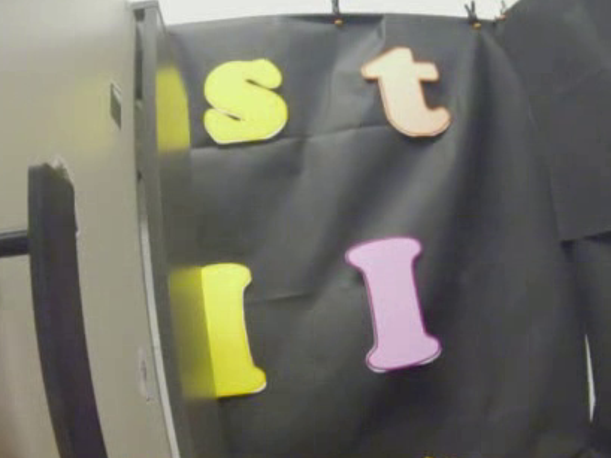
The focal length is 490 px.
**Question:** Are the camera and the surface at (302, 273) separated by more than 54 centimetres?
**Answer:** Yes

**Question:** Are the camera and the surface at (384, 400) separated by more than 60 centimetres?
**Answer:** Yes

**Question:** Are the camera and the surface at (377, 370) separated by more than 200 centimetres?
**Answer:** No

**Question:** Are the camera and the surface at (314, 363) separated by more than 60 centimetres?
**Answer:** Yes

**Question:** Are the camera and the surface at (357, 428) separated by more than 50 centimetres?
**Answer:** Yes

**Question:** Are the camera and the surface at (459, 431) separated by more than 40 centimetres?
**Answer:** Yes

